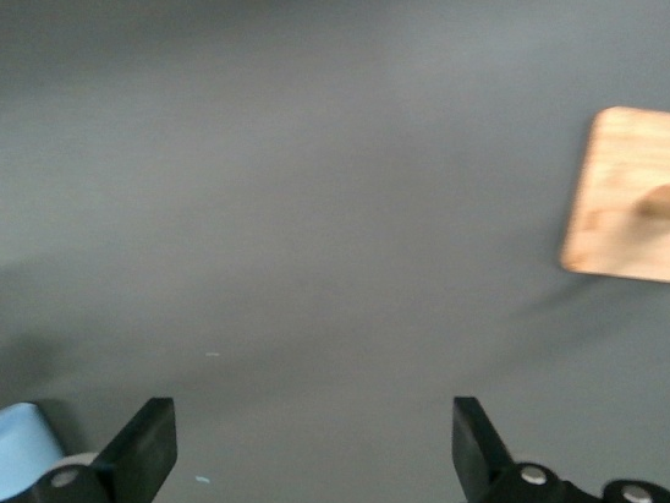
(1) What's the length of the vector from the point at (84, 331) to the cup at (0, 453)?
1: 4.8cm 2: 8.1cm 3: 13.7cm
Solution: 3
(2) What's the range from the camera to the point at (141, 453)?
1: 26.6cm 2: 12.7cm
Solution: 2
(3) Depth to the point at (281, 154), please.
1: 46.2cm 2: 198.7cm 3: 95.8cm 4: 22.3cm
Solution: 1
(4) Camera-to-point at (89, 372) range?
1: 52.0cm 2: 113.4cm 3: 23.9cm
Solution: 1
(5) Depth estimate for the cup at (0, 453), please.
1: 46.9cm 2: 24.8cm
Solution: 1
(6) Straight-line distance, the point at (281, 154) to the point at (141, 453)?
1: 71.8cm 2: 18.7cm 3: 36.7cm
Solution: 3
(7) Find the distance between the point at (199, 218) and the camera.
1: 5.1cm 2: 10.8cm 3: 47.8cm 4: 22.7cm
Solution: 3
